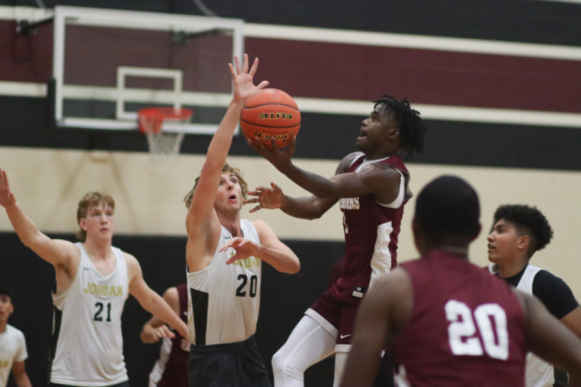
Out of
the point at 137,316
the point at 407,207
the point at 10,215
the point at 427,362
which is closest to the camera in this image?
the point at 427,362

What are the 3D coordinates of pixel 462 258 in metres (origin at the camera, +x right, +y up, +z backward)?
(0.61, -0.23, -5.13)

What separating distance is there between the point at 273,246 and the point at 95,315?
2417mm

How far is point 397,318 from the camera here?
482 cm

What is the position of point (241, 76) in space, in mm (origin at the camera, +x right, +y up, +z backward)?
(-297, 714, -8773)

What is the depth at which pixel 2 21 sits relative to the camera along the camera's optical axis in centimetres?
1677

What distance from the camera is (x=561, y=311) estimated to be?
9359 millimetres

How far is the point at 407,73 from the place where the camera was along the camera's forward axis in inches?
784

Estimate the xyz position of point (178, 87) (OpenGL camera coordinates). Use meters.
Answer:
(-1.36, 1.29, -17.44)

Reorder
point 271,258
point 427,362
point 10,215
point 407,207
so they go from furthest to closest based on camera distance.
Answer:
point 407,207, point 10,215, point 271,258, point 427,362

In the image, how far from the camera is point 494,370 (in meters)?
4.82

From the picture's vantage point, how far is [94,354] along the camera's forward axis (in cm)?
1138

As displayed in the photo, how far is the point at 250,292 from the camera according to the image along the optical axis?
366 inches

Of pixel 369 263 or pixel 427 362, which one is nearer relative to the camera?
pixel 427 362

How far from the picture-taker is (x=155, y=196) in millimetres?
17750

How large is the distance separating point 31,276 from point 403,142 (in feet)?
25.8

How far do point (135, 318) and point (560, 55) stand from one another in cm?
792

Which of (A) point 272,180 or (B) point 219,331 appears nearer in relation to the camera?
(B) point 219,331

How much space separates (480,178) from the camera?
2028cm

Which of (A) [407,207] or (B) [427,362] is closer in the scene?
(B) [427,362]

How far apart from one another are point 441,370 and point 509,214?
5.78m

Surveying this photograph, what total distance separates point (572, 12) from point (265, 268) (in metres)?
6.68

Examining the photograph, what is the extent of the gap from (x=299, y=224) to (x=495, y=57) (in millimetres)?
4150
